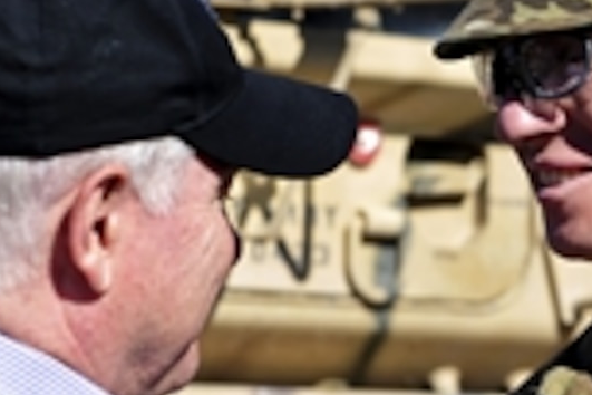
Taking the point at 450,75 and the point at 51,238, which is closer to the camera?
the point at 51,238

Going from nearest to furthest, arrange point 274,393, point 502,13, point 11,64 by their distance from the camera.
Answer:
point 11,64
point 502,13
point 274,393

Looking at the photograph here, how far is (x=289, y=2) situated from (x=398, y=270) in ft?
1.88

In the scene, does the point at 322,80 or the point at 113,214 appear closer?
the point at 113,214

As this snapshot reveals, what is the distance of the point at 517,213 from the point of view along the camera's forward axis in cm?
778

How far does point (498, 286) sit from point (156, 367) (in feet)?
16.3

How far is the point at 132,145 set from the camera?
8.99 ft

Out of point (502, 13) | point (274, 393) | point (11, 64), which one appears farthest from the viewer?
point (274, 393)

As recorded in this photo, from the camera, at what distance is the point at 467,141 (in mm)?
7846

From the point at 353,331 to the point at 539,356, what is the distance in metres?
0.50

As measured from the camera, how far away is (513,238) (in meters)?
7.79

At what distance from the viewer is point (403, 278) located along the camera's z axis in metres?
7.69

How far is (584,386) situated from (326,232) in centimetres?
371

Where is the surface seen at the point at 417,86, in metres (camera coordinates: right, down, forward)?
(0.23, -0.21, 7.68)

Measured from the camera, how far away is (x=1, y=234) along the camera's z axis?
2.72m

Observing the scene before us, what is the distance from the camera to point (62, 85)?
106 inches

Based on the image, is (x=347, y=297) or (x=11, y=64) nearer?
(x=11, y=64)

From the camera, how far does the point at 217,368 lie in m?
7.55

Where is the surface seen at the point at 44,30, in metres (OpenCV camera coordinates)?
(-0.17, -0.11, 2.70)

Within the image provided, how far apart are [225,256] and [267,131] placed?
96mm

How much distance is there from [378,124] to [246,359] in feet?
1.68

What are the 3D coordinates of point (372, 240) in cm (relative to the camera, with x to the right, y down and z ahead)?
(15, 8, 764)

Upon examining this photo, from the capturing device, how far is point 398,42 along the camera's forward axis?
767 centimetres
